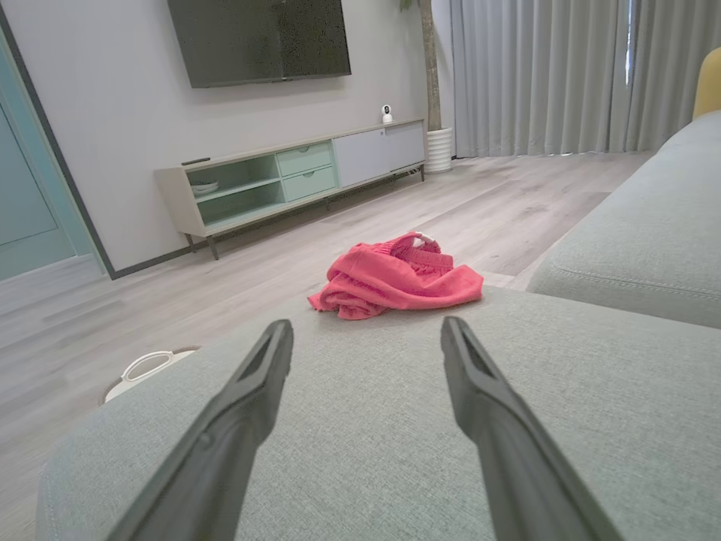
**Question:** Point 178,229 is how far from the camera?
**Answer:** 221 cm.

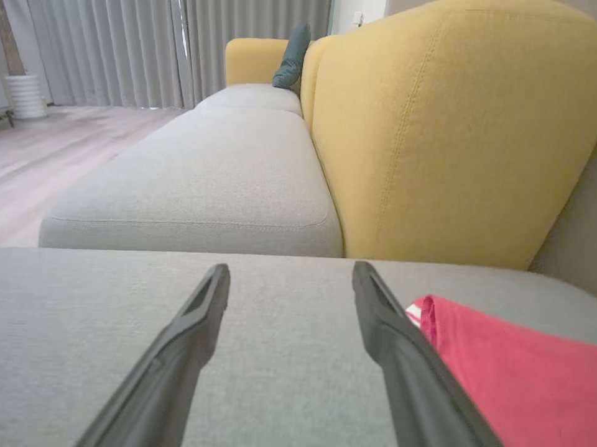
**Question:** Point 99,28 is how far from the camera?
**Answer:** 310 cm.

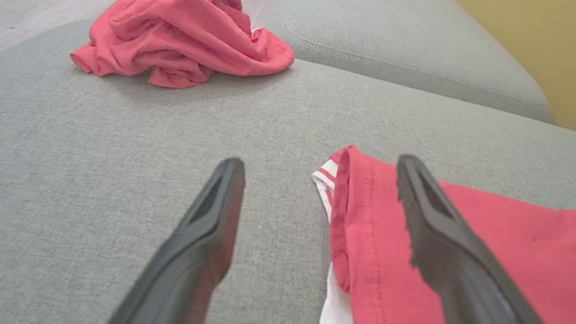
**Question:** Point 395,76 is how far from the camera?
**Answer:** 64 cm.

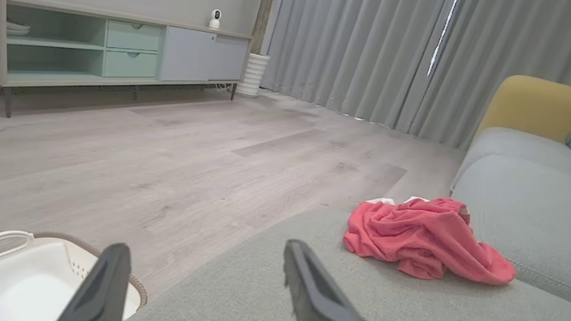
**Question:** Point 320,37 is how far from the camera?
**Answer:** 414 cm.

